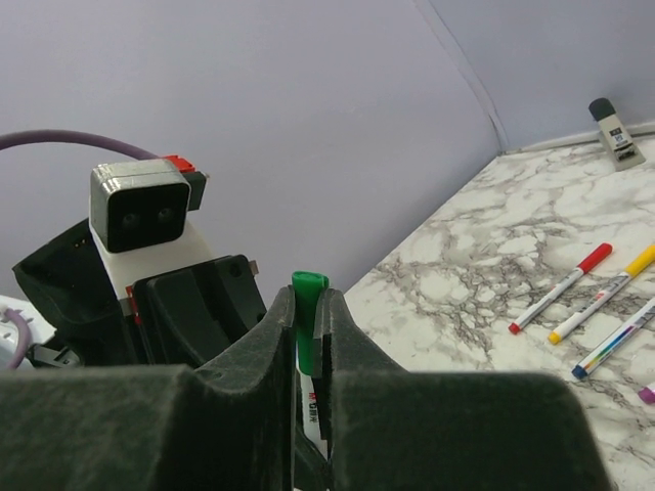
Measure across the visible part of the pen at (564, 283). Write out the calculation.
Real size ≈ 14.3 cm
Opposite edges: (510, 331), (610, 245)
Apparent size = √((610 − 510)² + (331 − 245)²) = 132 px
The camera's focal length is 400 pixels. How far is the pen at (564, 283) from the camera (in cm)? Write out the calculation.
Distance from the camera = focal length × real size ÷ apparent size = 400 × 14.3 ÷ 132 = 43.3 cm
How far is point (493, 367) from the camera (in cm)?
40.3
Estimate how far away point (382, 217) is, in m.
0.795
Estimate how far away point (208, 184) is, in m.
0.675
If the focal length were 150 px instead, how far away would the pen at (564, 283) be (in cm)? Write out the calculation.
Distance from the camera = focal length × real size ÷ apparent size = 150 × 14.3 ÷ 132 = 16.2 cm
